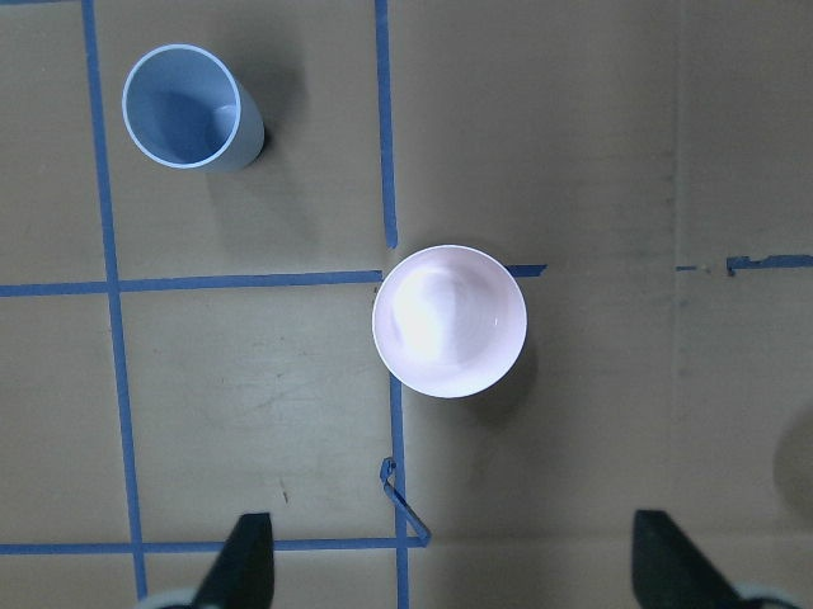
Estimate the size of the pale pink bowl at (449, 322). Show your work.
True size ~ 12.0 cm
Edges: (372, 321), (527, 321)
Size in pixels = 527 - 372 = 155 px
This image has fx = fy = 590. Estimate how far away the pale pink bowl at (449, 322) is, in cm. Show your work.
Depth = focal length * true size / size in pixels = 590 * 12.0 / 155 = 45.7 cm
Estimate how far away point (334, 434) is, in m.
0.513
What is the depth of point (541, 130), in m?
0.478
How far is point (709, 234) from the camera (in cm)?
48.4
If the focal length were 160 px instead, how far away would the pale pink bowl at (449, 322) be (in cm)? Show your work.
Depth = focal length * true size / size in pixels = 160 * 12.0 / 155 = 12.4 cm
